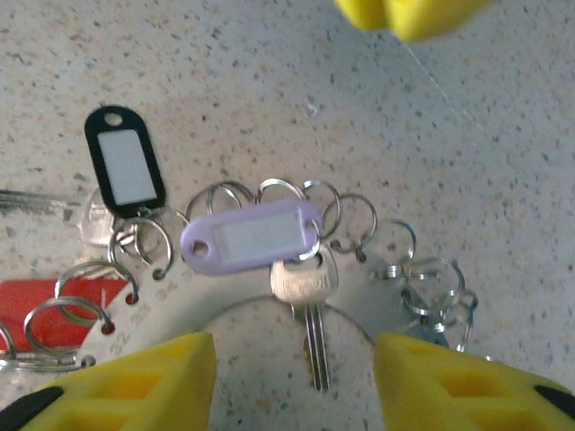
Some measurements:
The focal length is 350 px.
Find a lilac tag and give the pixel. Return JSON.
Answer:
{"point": [252, 235]}
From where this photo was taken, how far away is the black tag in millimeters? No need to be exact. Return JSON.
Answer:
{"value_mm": 136}
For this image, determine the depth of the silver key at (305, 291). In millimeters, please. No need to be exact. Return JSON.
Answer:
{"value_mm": 133}
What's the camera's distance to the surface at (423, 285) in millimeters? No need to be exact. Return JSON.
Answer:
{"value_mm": 143}
